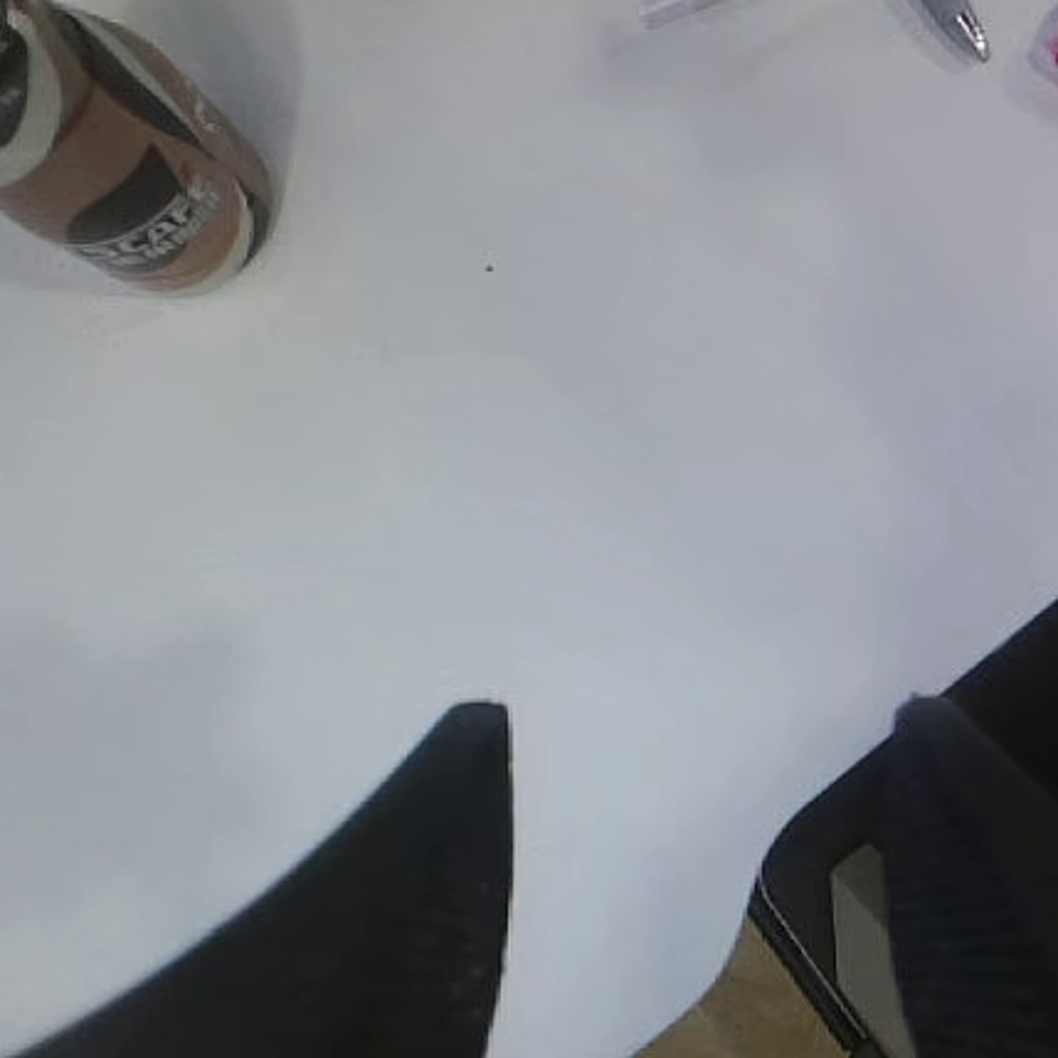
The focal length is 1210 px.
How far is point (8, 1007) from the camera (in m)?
0.37
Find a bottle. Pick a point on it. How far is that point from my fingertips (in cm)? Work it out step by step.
Where the fingertips would meet: at (700, 787), depth ≈ 12.0 cm
Bottle: at (80, 131), depth ≈ 27.9 cm
Forward = object depth − fingertip depth = 27.9 − 12.0 = 15.9 cm
Right of the fingertips ≈ -13.9 cm
Down from the fingertips ≈ -10.8 cm
Total distance = √(forward² + right² + down²) = √(15.9² + (-13.9)² + (-10.8)²) = 23.7 cm
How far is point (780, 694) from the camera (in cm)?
38.0
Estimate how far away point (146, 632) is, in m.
0.38
